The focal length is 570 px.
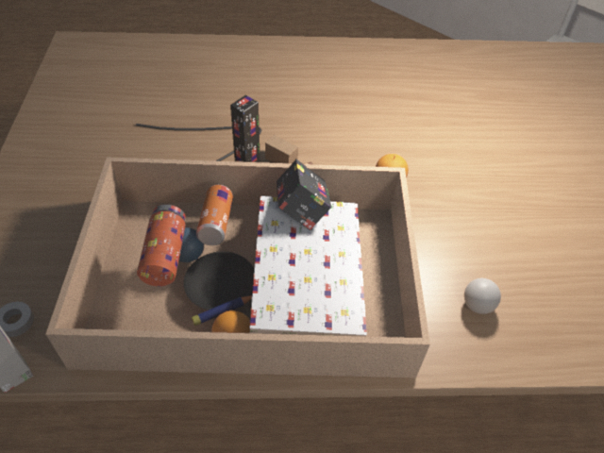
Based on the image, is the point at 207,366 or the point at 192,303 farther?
the point at 192,303

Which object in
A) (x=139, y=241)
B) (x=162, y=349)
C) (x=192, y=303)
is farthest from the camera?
(x=139, y=241)

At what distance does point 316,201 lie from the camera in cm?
104.7

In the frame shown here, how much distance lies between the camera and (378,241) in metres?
1.179

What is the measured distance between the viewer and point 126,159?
3.752 feet

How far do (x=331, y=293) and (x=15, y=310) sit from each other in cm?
57.1

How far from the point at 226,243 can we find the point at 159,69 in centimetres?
63.8

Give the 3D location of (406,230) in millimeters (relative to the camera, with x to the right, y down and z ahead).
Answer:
(195, 8, 1062)

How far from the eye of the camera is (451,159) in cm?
135.1

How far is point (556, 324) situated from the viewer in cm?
106.7

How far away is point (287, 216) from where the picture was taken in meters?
1.094

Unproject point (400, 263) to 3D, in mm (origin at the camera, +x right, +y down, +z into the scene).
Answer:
(193, 73, 1107)

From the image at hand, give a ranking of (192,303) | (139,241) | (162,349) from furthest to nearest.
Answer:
1. (139,241)
2. (192,303)
3. (162,349)

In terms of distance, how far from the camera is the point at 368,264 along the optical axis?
1139mm

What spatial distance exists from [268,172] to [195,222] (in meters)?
0.189

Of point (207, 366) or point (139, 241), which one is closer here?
point (207, 366)

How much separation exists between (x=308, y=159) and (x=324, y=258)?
14.46 inches

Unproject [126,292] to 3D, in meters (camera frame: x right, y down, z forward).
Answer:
(-0.330, 0.124, 1.079)

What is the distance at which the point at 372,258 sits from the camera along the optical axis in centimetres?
115.0

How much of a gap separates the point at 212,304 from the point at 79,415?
1078 millimetres

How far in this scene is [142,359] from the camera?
37.26 inches

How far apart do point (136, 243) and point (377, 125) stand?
0.654 metres
